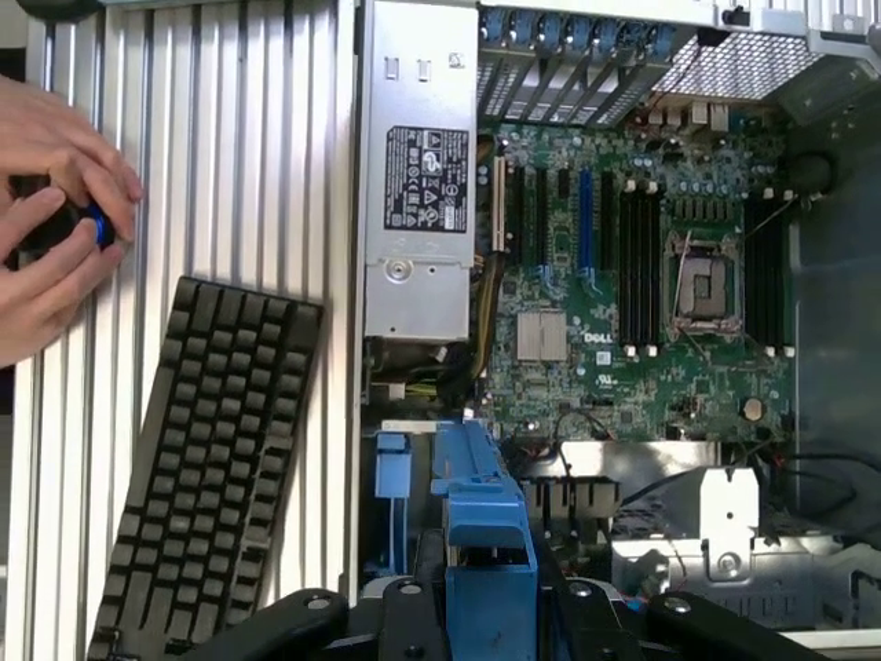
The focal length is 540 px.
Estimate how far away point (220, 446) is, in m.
0.443
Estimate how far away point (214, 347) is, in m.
0.448
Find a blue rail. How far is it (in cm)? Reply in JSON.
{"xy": [485, 550], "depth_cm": 12.6}
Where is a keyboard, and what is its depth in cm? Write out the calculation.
Location: (207, 467)
Opposite edges: (133, 466), (279, 500)
Apparent span = sqrt((279 - 133)**2 + (500 - 466)**2) = 150 px
True span ~ 12.2 cm
Depth = focal length * true span / apparent span = 540 * 12.2 / 150 = 43.9 cm
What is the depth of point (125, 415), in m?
0.470
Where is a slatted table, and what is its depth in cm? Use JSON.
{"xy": [260, 137], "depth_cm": 49.0}
